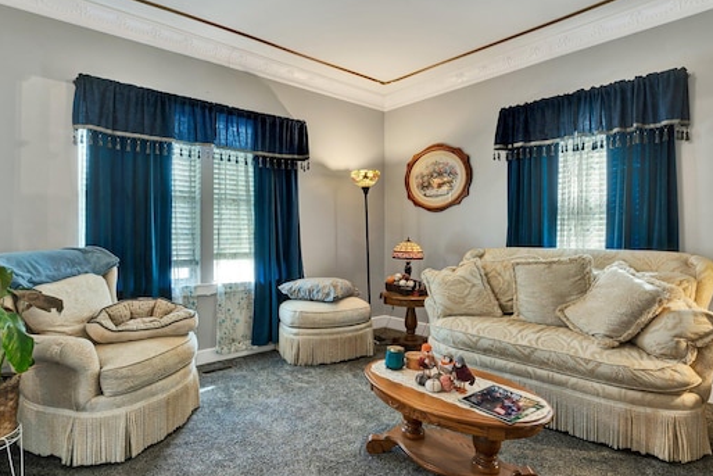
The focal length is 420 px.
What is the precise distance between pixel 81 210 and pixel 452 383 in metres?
2.94

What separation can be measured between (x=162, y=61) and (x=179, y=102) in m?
0.36

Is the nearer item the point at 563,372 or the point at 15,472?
the point at 15,472

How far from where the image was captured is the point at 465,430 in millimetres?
1763

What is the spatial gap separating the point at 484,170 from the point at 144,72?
324 cm

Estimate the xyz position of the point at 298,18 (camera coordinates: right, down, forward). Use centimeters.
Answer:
(-47, -176, 339)

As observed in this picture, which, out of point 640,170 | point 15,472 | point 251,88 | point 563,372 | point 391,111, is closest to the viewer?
point 15,472

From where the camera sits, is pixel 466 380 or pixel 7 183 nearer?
pixel 466 380

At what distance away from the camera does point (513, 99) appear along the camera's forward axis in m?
4.07

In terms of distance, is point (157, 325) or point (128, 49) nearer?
point (157, 325)

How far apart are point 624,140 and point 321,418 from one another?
3.09m

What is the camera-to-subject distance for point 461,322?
3077 mm

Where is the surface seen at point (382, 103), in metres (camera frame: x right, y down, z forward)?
(0.31, -1.65, 5.18)

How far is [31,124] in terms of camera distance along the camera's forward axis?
2932 mm

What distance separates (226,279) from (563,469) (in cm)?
303

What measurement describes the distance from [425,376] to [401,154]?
343 cm

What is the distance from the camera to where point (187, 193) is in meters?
3.72

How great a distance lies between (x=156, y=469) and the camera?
2.09 metres

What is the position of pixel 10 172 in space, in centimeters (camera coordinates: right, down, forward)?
(-240, -45, 286)

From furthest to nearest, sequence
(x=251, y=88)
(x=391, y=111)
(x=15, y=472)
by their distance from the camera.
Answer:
(x=391, y=111), (x=251, y=88), (x=15, y=472)

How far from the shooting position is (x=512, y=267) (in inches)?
130

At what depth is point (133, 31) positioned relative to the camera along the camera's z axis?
11.0 ft

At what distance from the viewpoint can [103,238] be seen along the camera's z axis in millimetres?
3171
